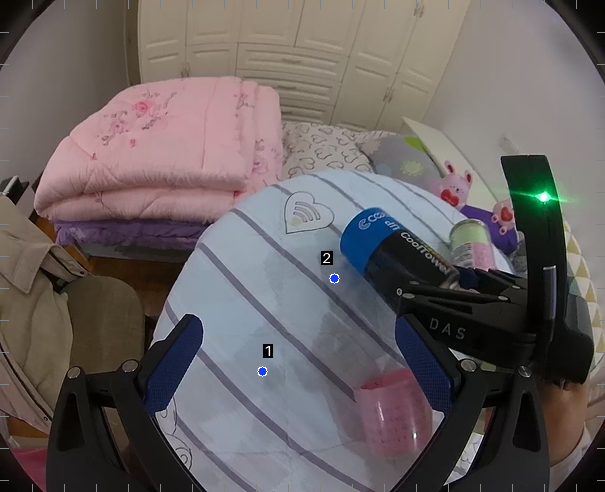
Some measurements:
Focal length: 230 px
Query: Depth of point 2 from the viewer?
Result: About 0.23 metres
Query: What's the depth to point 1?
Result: About 0.17 metres
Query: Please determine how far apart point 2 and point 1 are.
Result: About 0.11 metres
